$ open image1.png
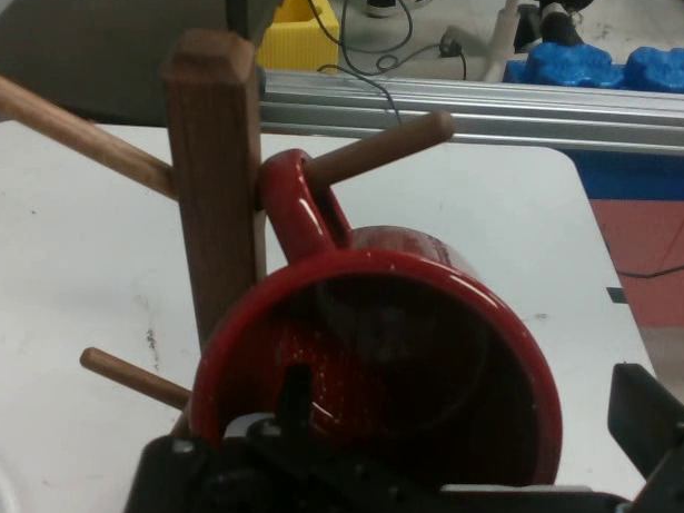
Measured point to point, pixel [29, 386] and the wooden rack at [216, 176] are 32.5 cm apart.
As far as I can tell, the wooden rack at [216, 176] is 22.4 cm from the camera.
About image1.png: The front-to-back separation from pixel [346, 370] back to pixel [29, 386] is 21.3 cm.
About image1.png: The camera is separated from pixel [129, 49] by 82.2 cm.
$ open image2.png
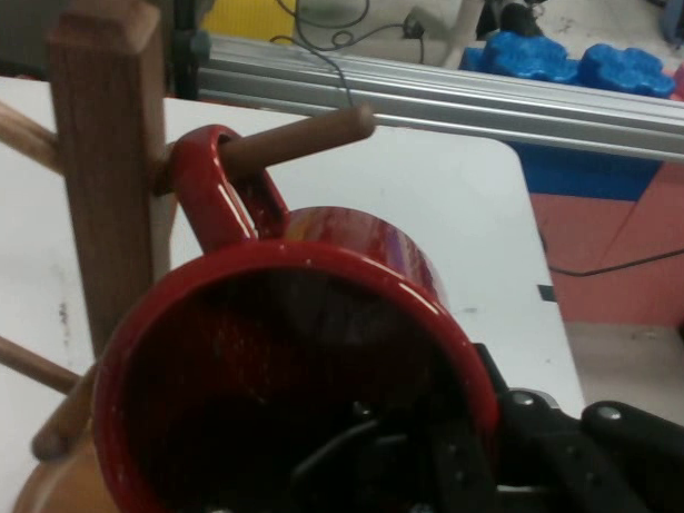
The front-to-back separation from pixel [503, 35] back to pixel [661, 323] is 32.3 cm.
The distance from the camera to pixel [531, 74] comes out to 95.5 cm.
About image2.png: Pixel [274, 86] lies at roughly 85.0 cm from the camera.
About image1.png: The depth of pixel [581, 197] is 66.1 cm.
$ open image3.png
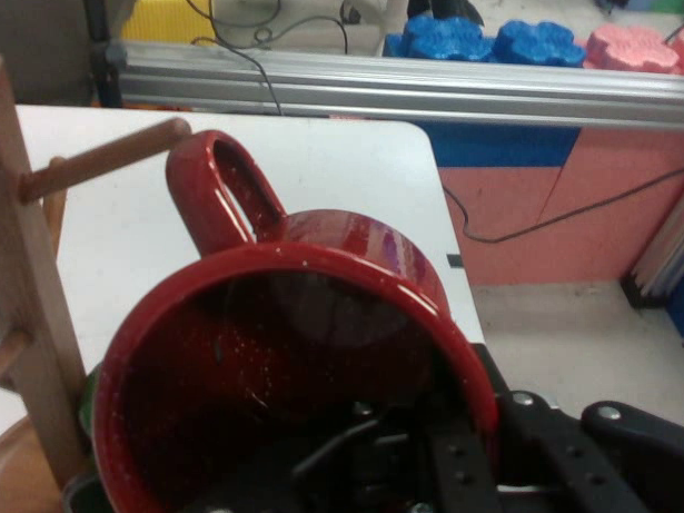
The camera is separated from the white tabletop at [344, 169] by 68.9 cm.
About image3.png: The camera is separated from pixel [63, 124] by 69.7 cm.
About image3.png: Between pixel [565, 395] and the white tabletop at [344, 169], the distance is 74.9 cm.
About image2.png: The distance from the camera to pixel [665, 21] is 241.0 cm.
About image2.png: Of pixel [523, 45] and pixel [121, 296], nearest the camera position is pixel [121, 296].
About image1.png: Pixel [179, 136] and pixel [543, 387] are 13.4 cm apart.
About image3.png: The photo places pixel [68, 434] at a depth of 33.9 cm.
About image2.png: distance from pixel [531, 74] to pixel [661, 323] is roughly 65.9 cm
